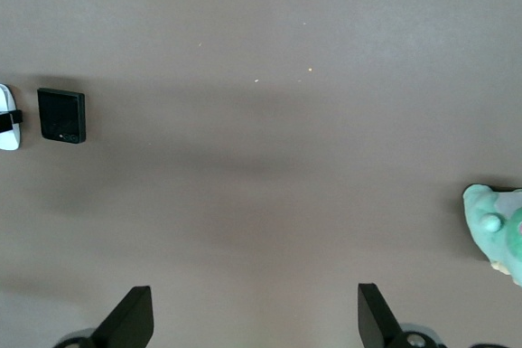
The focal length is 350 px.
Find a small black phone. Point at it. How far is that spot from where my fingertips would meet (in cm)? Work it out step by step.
Where the fingertips would meet: at (255, 291), depth ≈ 16.4 cm
Small black phone: at (62, 108), depth ≈ 55.6 cm
Forward = object depth - fingertip depth = 55.6 - 16.4 = 39.2 cm
Right of the fingertips ≈ -33.5 cm
Down from the fingertips ≈ -14.8 cm
Total distance = sqrt(forward^2 + right^2 + down^2) = sqrt(39.2^2 + (-33.5)^2 + (-14.8)^2) = 53.6 cm
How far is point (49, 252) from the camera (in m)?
0.665
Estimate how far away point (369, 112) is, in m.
0.506
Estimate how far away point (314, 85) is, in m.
0.506
